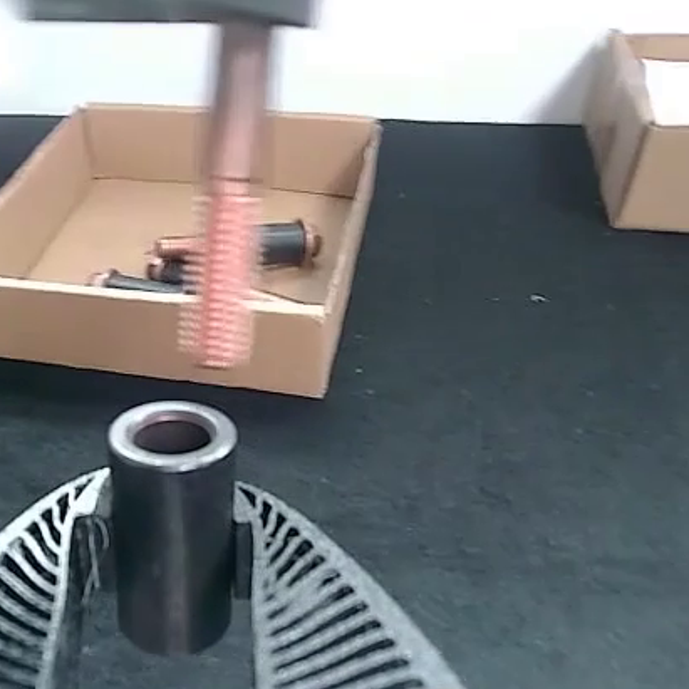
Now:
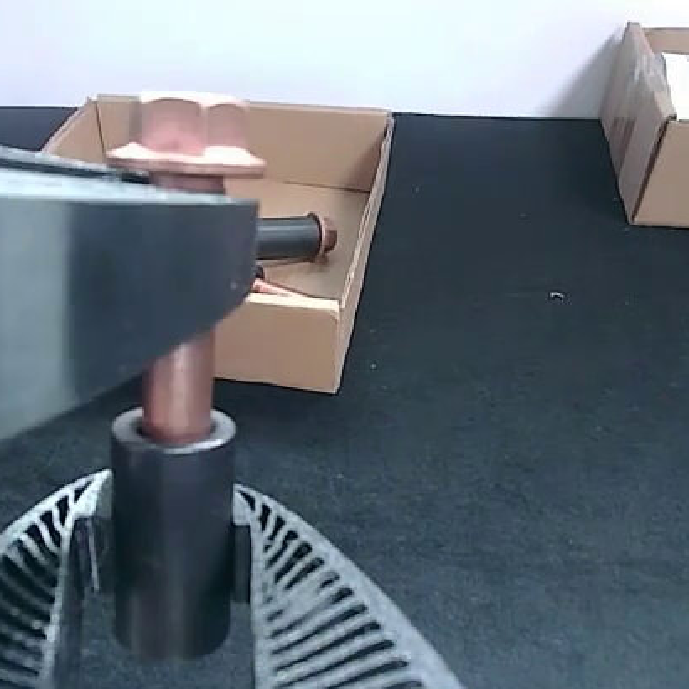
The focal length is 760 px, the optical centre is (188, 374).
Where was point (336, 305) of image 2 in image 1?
[321, 310]
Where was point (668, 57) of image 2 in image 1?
[650, 64]
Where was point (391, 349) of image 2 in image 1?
[376, 353]
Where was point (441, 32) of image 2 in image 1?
[425, 40]
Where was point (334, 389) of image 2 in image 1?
[320, 394]
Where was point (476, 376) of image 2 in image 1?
[460, 379]
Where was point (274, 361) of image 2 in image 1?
[259, 366]
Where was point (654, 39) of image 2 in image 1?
[637, 45]
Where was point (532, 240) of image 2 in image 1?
[515, 245]
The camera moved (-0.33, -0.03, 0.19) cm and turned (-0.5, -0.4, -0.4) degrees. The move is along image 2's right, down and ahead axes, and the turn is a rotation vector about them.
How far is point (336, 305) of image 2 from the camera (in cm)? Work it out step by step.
Match in image 1: (321, 310)
Lens distortion: small
Without the rotation = (321, 310) rotated by (0.5, 0.4, 0.4) degrees = (327, 304)
Disparity in x = 327 - 336 = -9 px, too small to triangulate
Estimated depth ≈ 25.4 cm
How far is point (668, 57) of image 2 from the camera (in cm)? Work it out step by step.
Match in image 1: (650, 64)
Lens distortion: small
Without the rotation = (650, 64) rotated by (0.5, 0.4, 0.4) degrees = (661, 58)
Disparity in x = 661 - 668 = -7 px, too small to triangulate
Estimated depth ≈ 35.7 cm
